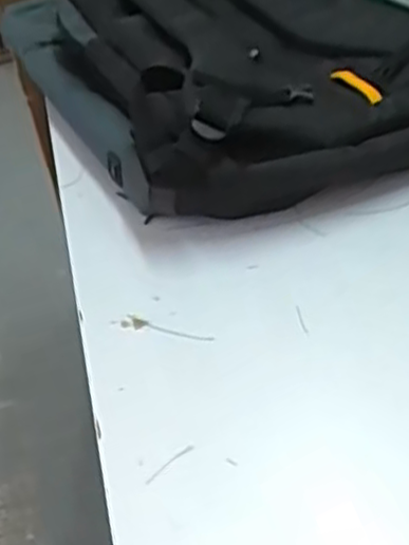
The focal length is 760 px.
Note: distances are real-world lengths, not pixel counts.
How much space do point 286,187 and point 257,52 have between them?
0.193 metres

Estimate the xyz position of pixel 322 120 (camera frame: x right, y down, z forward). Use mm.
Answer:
(96, -122, 629)

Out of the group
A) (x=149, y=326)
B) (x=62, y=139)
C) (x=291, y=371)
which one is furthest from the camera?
(x=62, y=139)

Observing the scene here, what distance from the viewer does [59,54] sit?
0.882 meters

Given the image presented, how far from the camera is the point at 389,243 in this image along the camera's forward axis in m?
0.583

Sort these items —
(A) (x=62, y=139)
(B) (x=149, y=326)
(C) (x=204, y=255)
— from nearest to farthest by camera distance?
(B) (x=149, y=326) → (C) (x=204, y=255) → (A) (x=62, y=139)

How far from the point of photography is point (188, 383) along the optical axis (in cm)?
48.8

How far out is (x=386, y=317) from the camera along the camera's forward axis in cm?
52.4

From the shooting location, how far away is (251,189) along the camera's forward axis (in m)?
0.608

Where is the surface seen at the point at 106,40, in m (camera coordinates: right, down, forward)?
(-0.099, -0.235, 0.808)

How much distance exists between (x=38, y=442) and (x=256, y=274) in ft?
3.456

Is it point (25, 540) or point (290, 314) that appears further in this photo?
point (25, 540)

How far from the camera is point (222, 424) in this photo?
1.513ft

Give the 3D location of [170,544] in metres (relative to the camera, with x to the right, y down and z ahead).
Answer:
(-0.019, 0.149, 0.410)

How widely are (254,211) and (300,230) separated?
1.71 inches

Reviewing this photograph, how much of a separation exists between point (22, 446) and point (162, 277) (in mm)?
1045

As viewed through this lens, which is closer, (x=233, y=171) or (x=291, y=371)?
(x=291, y=371)

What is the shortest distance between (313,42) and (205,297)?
332 millimetres

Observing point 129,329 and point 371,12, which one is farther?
point 371,12

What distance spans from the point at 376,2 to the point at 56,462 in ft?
3.365

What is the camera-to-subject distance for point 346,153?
61.2cm

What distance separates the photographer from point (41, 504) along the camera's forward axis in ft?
4.675

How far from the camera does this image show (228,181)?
595 millimetres
